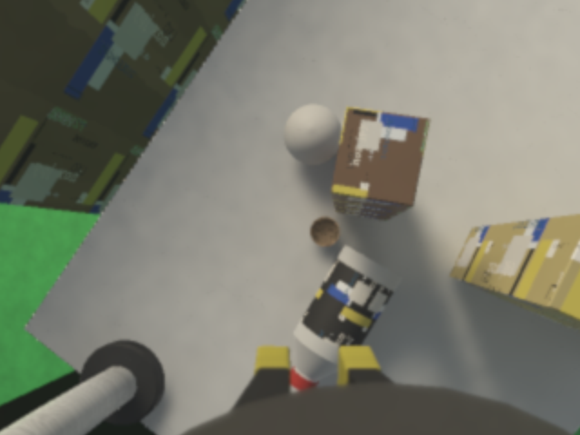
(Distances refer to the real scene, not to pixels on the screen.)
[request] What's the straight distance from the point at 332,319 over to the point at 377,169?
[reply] 185 millimetres
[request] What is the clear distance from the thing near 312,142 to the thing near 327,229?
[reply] 52 millimetres
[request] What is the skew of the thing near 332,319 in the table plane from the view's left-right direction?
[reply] 60 degrees
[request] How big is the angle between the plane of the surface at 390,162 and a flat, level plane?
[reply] 0 degrees
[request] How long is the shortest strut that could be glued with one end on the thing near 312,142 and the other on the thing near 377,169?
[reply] 9 millimetres
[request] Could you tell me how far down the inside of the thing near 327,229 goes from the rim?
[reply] 11 millimetres
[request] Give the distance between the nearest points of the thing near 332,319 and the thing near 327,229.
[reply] 13 millimetres
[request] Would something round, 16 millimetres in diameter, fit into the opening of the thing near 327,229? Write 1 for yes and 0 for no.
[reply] 1
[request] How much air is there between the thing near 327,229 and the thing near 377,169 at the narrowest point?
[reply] 8 millimetres
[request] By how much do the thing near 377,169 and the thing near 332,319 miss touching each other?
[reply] 31 millimetres
